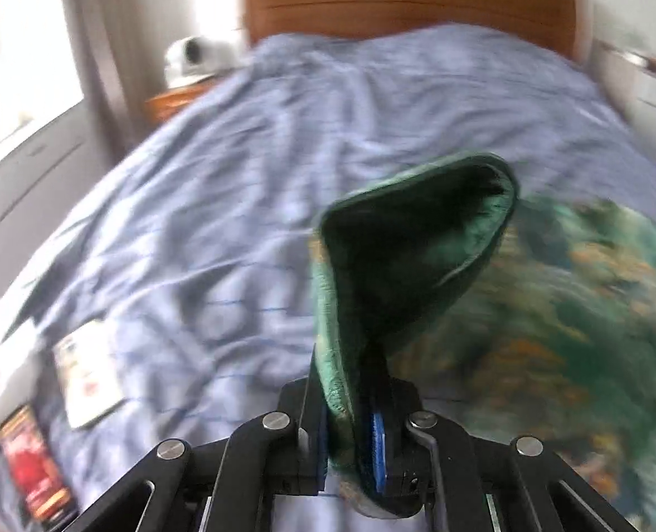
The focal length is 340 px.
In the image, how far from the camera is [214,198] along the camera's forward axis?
0.564 meters

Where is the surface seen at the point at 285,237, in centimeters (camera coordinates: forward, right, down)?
(46.6, -5.8, -3.9)

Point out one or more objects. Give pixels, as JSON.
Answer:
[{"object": "red booklet", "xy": [34, 466]}]

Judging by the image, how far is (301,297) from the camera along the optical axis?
16.15 inches

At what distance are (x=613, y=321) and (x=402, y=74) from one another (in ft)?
3.961

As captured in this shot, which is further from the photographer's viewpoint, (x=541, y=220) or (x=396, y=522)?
(x=541, y=220)

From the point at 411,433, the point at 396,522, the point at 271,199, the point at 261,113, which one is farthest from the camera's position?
the point at 261,113

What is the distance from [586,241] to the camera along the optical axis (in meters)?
0.429

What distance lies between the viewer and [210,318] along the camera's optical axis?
0.393 m

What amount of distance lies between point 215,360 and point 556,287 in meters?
0.412

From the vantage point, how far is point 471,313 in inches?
13.34

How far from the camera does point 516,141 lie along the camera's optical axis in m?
0.732

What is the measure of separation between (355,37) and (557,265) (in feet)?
5.401

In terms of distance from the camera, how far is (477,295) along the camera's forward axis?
35.1 cm

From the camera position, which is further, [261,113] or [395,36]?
[395,36]

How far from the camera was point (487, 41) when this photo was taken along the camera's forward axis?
120.8cm

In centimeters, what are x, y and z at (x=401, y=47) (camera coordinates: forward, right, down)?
(132.9, 31.7, -99.6)

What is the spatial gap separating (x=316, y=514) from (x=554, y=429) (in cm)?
22.0
